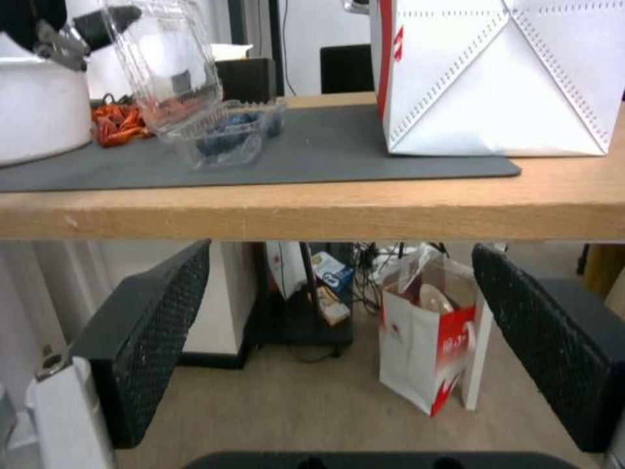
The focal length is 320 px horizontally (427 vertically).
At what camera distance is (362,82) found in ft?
8.86

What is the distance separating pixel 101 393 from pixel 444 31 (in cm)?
31.2

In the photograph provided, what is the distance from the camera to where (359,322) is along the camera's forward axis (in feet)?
4.53

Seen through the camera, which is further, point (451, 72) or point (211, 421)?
point (211, 421)

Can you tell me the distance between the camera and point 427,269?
1.09m

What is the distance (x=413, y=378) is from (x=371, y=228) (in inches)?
36.10

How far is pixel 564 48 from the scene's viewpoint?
0.879 ft

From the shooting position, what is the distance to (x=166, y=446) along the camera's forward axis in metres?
1.00

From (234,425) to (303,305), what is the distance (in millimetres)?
467

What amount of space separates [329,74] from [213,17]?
1.99 metres

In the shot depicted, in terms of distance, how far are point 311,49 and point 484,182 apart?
278.2cm

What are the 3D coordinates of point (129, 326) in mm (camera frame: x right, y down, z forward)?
(-43, 15, 73)

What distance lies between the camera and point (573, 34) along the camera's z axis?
26.4 cm

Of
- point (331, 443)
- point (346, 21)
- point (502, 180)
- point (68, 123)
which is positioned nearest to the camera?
point (502, 180)

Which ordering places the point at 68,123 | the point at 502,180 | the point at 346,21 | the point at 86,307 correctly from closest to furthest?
the point at 502,180
the point at 68,123
the point at 86,307
the point at 346,21

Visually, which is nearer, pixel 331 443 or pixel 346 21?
pixel 331 443

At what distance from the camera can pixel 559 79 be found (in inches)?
10.84

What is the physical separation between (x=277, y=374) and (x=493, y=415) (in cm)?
74.6

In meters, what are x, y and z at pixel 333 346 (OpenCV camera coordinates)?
(0.076, 0.330, 1.276)

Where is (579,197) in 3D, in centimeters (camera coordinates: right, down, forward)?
(18.8, -2.2, 22.1)

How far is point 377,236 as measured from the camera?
0.24 meters

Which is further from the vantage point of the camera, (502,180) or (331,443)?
(331,443)

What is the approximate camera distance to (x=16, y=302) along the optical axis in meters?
0.99
